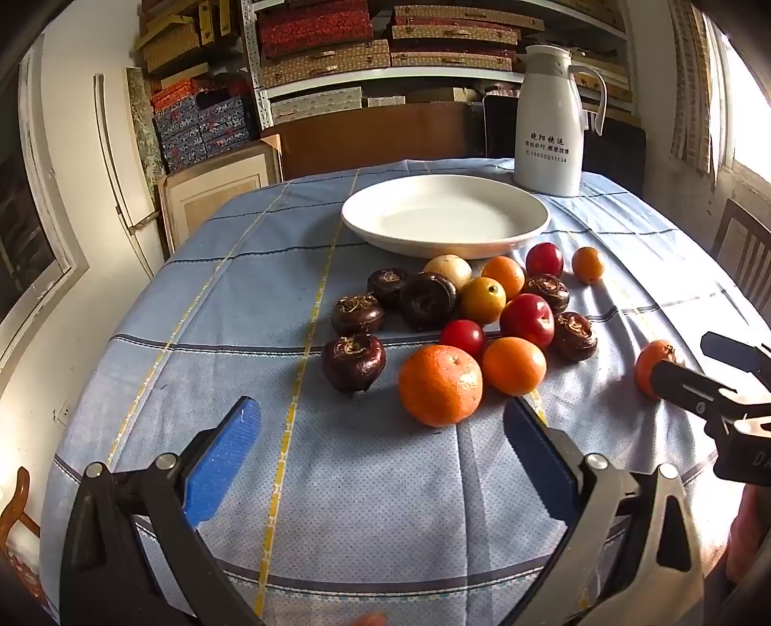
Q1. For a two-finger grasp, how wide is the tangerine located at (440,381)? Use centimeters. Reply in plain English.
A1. About 4.5cm.

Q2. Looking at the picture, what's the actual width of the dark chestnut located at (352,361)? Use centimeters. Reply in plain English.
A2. 4.1cm wide.

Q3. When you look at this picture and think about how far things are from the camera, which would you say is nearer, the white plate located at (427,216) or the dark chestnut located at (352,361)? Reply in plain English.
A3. The dark chestnut sits closer.

